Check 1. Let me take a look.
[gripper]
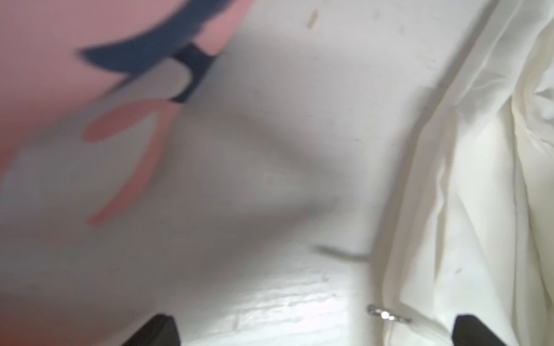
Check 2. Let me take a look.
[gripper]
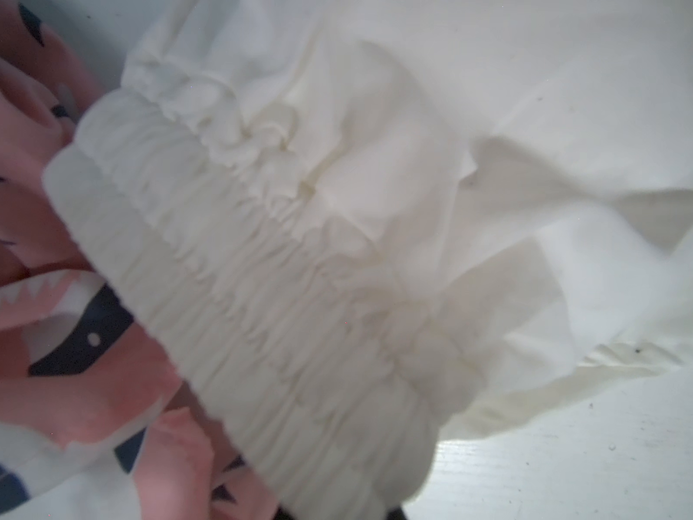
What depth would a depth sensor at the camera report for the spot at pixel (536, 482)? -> 6.0 inches
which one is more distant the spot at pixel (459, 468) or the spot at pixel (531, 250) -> the spot at pixel (459, 468)
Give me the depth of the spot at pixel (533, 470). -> 6.0 inches
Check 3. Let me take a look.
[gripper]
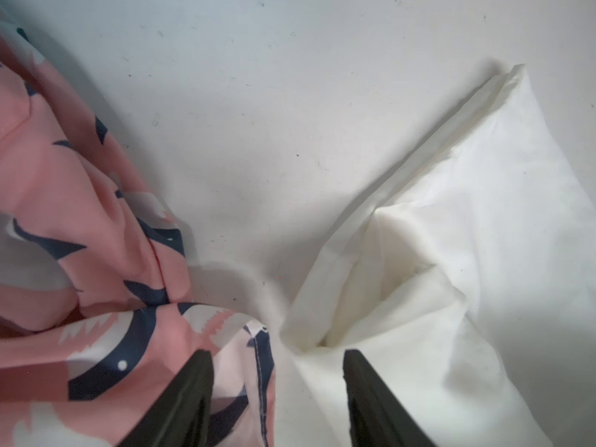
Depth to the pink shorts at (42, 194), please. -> 3.9 inches
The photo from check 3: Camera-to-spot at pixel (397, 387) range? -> 6.5 inches
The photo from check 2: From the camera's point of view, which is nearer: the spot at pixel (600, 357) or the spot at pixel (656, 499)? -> the spot at pixel (600, 357)
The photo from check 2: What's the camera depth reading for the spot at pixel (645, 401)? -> 6.1 inches
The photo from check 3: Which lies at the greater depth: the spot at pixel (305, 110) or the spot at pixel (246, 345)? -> the spot at pixel (305, 110)
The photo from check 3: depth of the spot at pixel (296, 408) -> 6.8 inches
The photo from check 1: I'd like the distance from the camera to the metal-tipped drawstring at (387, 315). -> 5.2 inches
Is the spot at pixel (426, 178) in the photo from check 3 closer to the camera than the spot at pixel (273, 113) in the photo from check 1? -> no
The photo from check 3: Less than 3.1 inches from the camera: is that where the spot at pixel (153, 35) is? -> no
